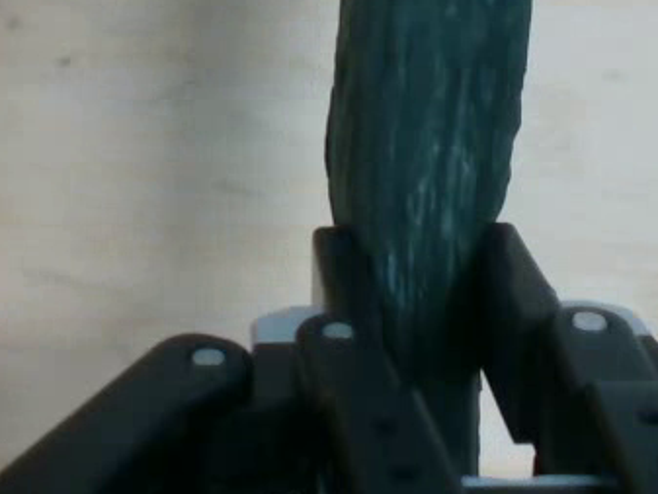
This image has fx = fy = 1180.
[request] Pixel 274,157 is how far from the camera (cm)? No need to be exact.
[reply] Looks like 29 cm.
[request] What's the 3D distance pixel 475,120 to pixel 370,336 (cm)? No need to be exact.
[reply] About 5 cm, straight-line.
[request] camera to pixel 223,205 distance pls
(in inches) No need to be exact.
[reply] Pixel 223,205 sits about 11 in away.
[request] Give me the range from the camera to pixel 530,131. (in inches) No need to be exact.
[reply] The camera is 12 in from pixel 530,131.
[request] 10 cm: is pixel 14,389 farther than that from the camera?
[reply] yes
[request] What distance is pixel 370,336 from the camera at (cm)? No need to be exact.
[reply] 15 cm.
